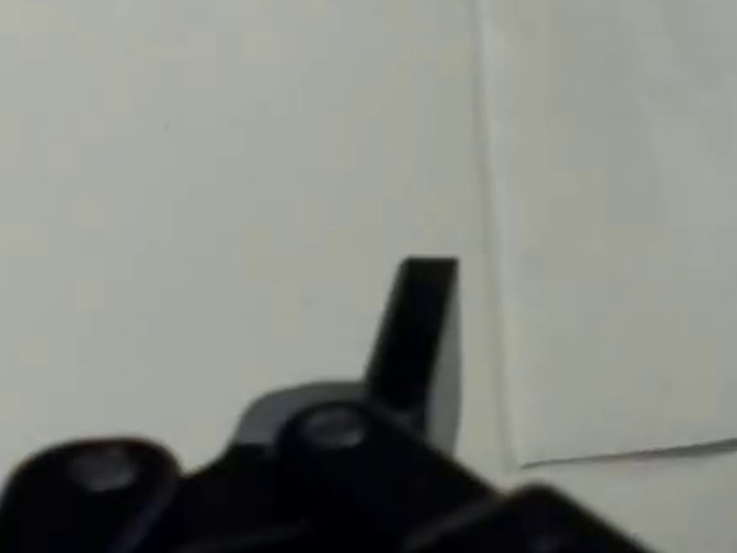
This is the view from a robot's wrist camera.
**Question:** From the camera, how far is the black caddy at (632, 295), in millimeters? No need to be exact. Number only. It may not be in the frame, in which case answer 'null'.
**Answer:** null

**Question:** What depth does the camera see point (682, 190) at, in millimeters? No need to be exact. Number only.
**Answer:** 307

